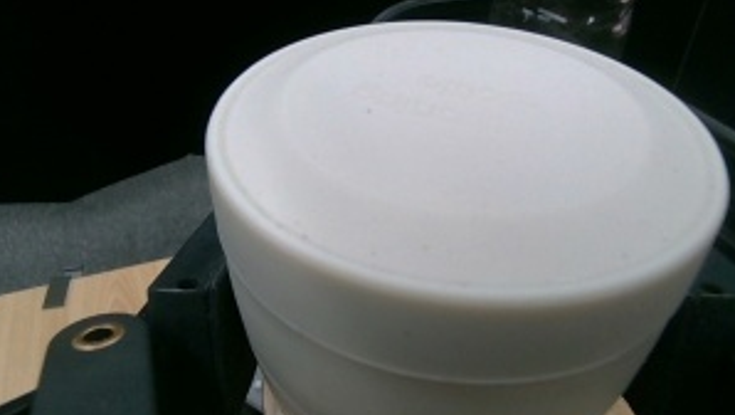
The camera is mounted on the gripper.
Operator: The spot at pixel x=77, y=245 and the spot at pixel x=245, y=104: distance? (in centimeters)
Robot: About 145.8 cm.
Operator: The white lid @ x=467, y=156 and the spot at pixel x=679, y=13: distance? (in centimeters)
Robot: About 150.9 cm.
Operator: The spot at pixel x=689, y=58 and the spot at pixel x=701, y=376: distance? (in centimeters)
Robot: About 152.4 cm.
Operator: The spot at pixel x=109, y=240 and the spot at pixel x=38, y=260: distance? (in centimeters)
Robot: About 16.1 cm.
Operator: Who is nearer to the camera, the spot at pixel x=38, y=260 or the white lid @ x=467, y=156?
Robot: The closer one is the white lid @ x=467, y=156.
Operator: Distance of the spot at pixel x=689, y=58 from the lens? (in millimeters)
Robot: The spot at pixel x=689, y=58 sits about 1326 mm away.
